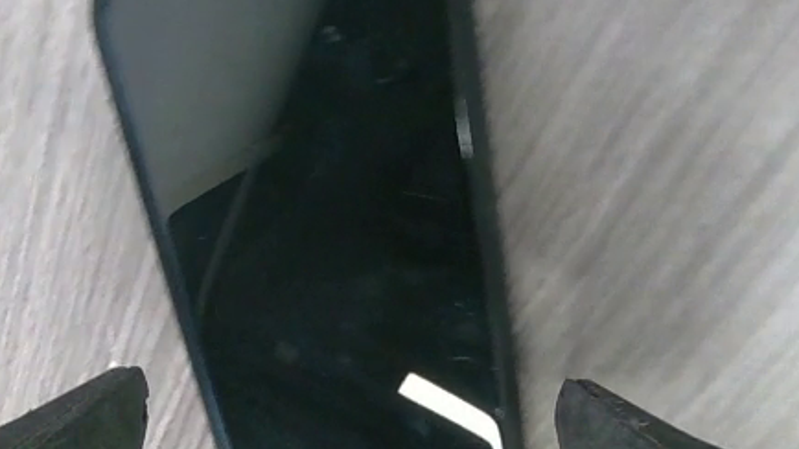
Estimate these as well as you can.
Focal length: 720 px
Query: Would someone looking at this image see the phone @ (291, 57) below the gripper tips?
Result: No.
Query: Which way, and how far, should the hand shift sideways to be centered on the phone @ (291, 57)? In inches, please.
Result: 0.4 in to the left, approximately.
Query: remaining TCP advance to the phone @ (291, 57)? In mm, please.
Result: Approximately 42 mm.
